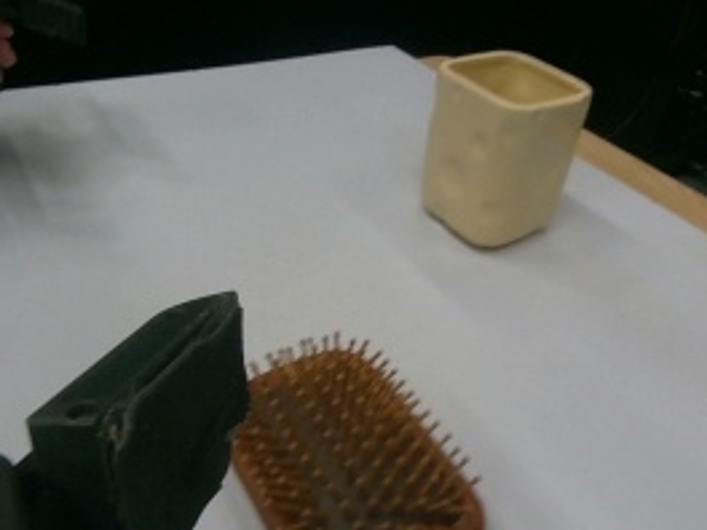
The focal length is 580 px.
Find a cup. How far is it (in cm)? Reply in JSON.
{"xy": [528, 124], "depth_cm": 35.3}
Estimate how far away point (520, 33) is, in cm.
151.7
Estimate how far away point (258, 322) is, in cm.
33.7
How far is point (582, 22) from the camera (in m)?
1.578
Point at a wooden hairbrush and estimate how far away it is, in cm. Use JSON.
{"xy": [357, 485], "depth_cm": 23.3}
